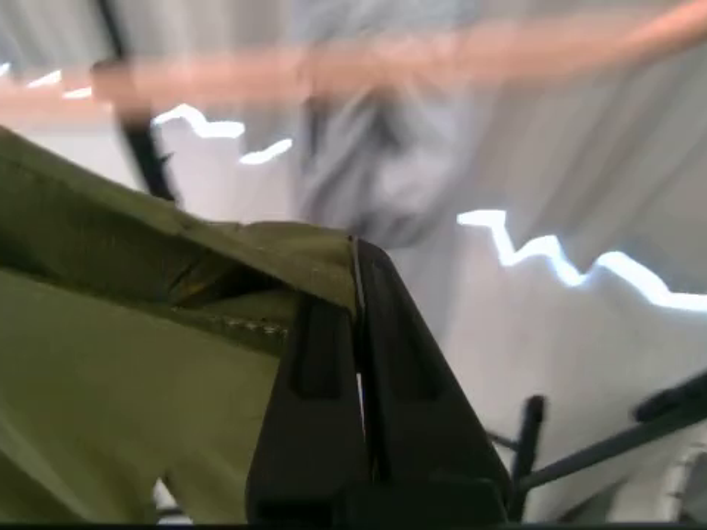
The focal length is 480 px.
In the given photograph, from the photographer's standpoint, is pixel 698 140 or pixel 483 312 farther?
pixel 483 312

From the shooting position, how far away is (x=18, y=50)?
1.484m

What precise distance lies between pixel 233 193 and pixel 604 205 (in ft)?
3.141

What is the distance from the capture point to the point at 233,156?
145.4 cm

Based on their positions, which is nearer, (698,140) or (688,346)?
(698,140)

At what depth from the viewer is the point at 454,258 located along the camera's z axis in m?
1.309

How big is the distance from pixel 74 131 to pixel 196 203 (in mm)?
535

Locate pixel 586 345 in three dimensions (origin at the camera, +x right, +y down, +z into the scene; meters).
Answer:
(0.565, 0.196, 1.206)

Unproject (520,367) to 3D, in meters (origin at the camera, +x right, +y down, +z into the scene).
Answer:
(0.391, 0.241, 1.155)

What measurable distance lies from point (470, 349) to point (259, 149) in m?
0.855

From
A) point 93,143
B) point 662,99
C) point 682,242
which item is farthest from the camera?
point 93,143

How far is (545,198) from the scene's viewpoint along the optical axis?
1.158m

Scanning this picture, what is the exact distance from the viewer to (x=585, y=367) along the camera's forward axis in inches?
46.06

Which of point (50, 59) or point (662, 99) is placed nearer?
point (662, 99)

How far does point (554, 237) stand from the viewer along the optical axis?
1289 mm

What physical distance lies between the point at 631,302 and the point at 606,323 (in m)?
0.105

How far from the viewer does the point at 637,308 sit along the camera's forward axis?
127.8cm

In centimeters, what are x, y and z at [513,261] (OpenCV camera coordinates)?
(42.6, -1.0, 131.8)

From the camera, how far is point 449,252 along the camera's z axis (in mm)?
1319

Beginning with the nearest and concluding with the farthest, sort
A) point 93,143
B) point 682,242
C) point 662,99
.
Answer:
point 662,99 → point 682,242 → point 93,143

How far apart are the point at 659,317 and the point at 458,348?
537 millimetres

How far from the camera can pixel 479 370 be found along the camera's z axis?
114.0cm

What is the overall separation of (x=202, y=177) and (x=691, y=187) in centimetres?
121.0
